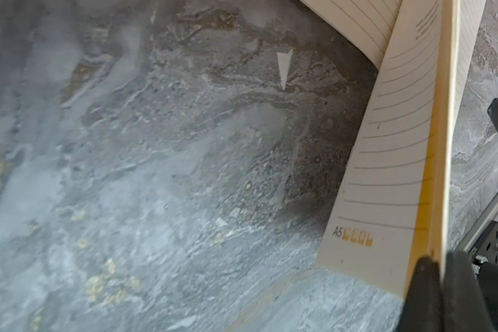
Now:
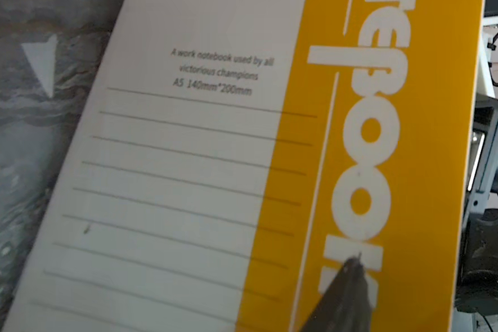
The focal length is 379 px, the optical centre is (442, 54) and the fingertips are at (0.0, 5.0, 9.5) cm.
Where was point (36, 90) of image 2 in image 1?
[278, 84]
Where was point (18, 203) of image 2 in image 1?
[258, 156]
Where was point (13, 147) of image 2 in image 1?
[263, 118]
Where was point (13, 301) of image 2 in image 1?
[247, 221]
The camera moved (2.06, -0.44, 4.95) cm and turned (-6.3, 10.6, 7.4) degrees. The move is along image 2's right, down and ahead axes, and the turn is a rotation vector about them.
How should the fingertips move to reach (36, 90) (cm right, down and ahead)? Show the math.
In image 1: (278, 84)
Lens distortion: small
Without the rotation = (278, 84) rotated by (6.3, -10.6, -7.4) degrees = (191, 71)
Parallax in x = 191 - 36 = 155 px
Pixels from centre = 191 - 442 = -251 px
Depth = (focal length * move right - pixels from centre * move ahead) / parallax = (379 * 2.06 - (-251) * 4.95) / 155 = (780.74 - (-1242.45)) / 155 = 2023.19 / 155 = 13.1 cm
Right of the camera = (x - centre x) * depth / focal length = (36 - 442) * 13.1 / 379 = -14.0 cm
Down from the camera = (y - centre y) * depth / focal length = (90 - 54) * 13.1 / 379 = 1.2 cm
From the fingertips = (right, down, depth) - fingertips = (-14.0, 1.2, 13.1) - (0.0, 5.0, 9.5) = (-14.0, -3.8, 3.6) cm
Between the fingers? no
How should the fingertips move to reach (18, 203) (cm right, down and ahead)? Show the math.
In image 1: (258, 156)
Lens distortion: small
Without the rotation = (258, 156) rotated by (6.3, -10.6, -7.4) degrees = (183, 151)
Parallax in x = 183 - 18 = 165 px
Pixels from centre = 183 - 442 = -259 px
Depth = (focal length * move right - pixels from centre * move ahead) / parallax = (379 * 2.06 - (-259) * 4.95) / 165 = (780.74 - (-1282.05)) / 165 = 2062.79 / 165 = 12.5 cm
Right of the camera ~ -14.0 cm
Down from the camera ~ 4.6 cm
From the fingertips = (right, down, depth) - fingertips = (-14.0, 4.6, 12.5) - (0.0, 5.0, 9.5) = (-14.0, -0.4, 3.0) cm
Between the fingers? no
